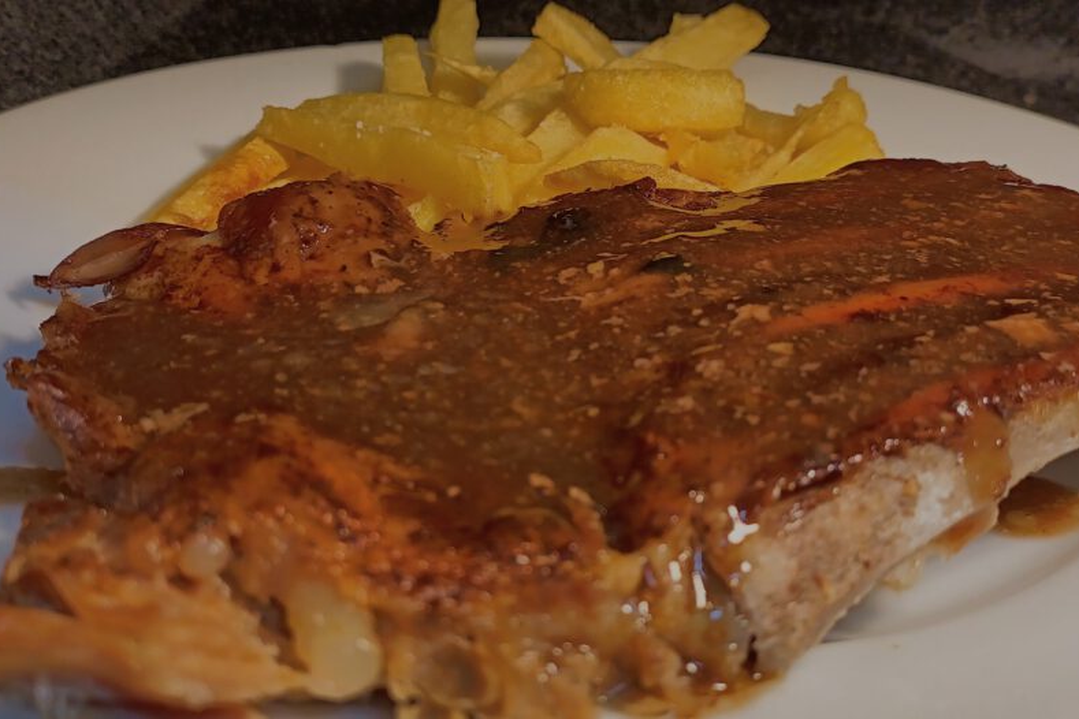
Is the point at column 915, row 108 farther from the camera than the point at column 410, row 171, or is it the other way around?
A: the point at column 915, row 108 B: the point at column 410, row 171
A
Would the fried potato @ column 397, row 157 be farther from the viewpoint than the point at column 773, row 457?
A: Yes B: No
A
How far off is the point at column 510, row 354 from whoever took this picture?
A: 7.5 inches B: 4.3 inches C: 23.6 inches D: 13.4 inches
D
If you measured straight from the point at column 410, row 171 to the point at column 510, row 354 with a ruler, what would you get?
A: 2.6 inches B: 4.1 inches
B
